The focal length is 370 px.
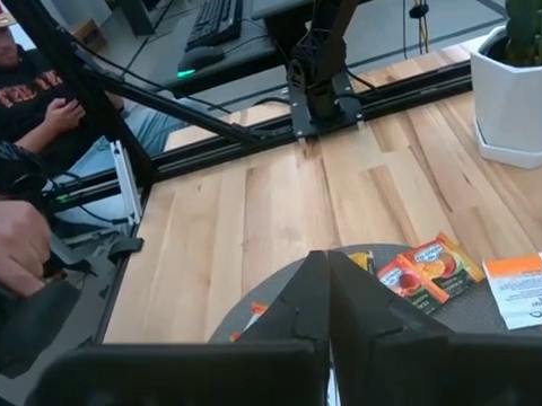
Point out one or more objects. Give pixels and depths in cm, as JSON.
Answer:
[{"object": "person", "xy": [1, 91], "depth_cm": 125.7}]

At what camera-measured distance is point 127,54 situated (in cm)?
427.4

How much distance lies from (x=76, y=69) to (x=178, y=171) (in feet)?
0.77

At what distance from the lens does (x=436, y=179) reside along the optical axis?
494 millimetres

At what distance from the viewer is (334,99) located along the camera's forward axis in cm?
64.0

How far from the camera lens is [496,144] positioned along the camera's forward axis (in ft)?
1.53

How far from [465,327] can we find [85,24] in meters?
5.90

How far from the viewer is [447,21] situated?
2.63 m

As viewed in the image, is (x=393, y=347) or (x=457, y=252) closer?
(x=393, y=347)

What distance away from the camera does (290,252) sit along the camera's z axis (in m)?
0.49

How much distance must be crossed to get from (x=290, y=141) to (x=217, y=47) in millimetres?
407

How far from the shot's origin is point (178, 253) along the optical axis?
1.841ft

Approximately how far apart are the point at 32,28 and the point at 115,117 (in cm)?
16.2

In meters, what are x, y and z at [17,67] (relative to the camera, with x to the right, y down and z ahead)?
(-0.845, -0.455, 1.266)

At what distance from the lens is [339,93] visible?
67.0cm

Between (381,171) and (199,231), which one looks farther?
(199,231)

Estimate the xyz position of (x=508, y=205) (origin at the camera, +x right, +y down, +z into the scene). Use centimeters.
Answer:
(28.9, 0.3, 42.6)

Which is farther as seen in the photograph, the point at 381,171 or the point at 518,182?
the point at 381,171
